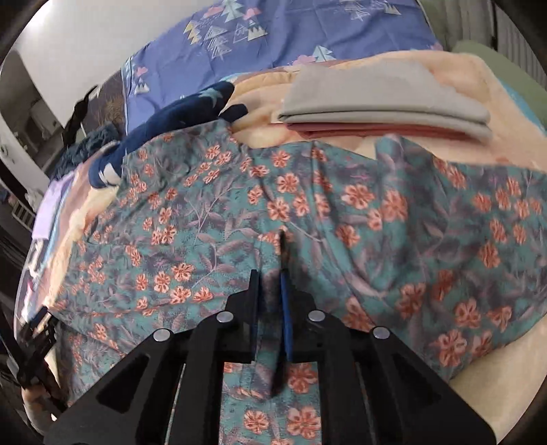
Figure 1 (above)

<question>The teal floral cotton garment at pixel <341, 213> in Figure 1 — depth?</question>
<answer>13.0 cm</answer>
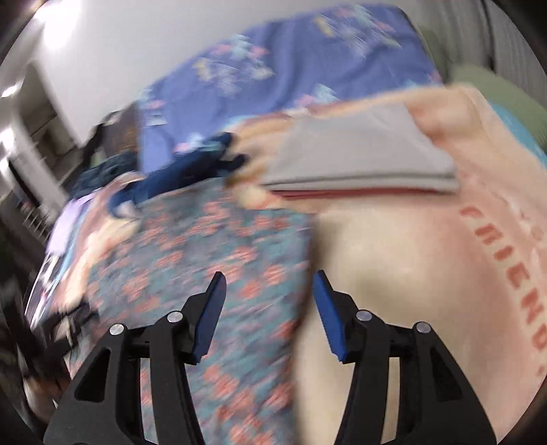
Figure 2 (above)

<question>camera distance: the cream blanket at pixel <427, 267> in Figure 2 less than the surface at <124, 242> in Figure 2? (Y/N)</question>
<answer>Y</answer>
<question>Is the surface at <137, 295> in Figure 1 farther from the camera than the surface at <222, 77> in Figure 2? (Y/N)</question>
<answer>N</answer>
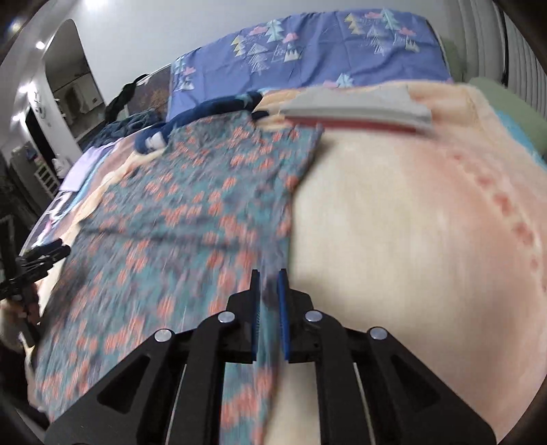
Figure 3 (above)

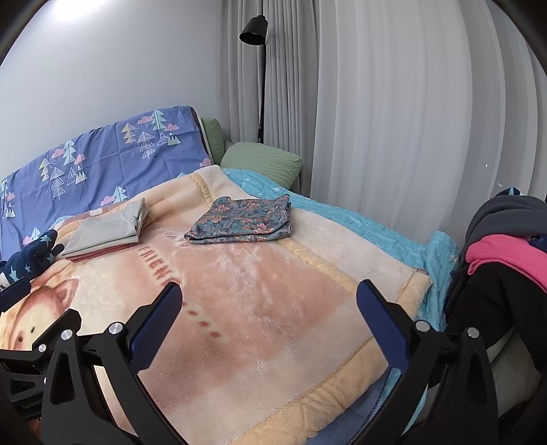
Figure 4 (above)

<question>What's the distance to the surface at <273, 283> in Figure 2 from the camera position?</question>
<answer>18.3 cm</answer>
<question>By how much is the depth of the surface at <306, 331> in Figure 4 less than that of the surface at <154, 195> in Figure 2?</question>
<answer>9.6 cm</answer>
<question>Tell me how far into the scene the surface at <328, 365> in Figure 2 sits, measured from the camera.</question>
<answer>11.4 cm</answer>
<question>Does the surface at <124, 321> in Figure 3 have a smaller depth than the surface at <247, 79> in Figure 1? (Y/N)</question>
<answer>Y</answer>
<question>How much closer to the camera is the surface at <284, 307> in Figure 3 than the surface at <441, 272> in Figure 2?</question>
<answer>3.7 cm</answer>
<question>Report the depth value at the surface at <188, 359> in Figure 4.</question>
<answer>18.5 cm</answer>
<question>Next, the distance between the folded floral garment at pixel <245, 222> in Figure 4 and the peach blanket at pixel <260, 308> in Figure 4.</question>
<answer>18.8 cm</answer>
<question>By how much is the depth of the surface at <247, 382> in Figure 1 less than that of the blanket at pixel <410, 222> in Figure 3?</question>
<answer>4.1 cm</answer>
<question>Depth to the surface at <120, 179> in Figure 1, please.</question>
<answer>31.1 cm</answer>
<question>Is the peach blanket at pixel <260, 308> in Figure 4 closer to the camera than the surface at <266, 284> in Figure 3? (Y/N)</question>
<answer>N</answer>
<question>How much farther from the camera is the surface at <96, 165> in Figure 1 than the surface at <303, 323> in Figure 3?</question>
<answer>24.9 cm</answer>
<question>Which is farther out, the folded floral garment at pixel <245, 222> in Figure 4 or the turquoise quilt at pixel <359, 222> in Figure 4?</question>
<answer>The turquoise quilt</answer>
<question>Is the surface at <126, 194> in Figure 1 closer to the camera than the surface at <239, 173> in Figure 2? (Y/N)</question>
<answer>Y</answer>
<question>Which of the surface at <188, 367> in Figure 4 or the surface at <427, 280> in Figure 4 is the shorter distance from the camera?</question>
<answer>The surface at <188, 367> in Figure 4</answer>
